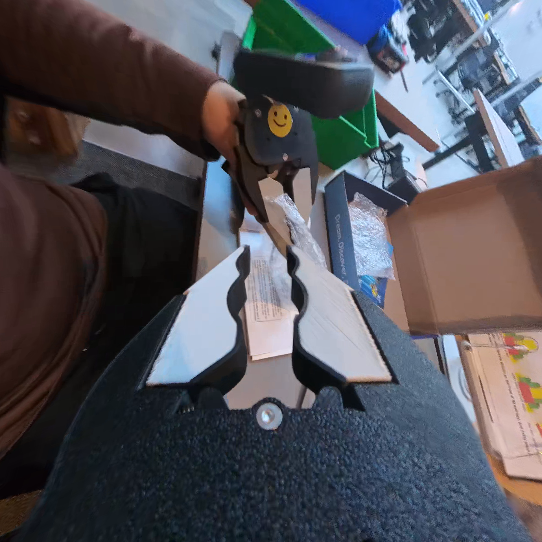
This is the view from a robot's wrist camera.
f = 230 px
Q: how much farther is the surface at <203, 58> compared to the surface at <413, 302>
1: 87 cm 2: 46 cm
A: 1: 87 cm
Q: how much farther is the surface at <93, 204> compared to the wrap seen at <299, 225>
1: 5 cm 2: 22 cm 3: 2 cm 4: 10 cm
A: 4: 10 cm
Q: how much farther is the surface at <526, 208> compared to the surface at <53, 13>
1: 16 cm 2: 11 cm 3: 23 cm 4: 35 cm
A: 3: 23 cm
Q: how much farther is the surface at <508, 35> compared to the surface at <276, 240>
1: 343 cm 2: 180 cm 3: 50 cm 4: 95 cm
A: 2: 180 cm
